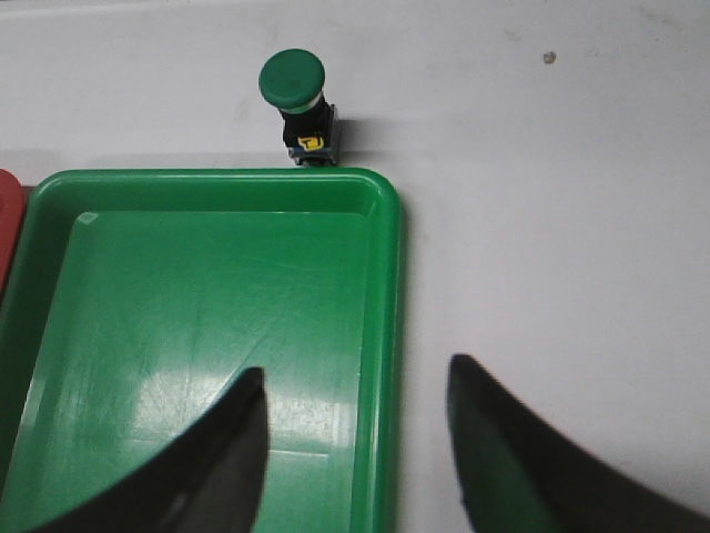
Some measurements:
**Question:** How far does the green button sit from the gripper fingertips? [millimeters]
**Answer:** about 237 millimeters

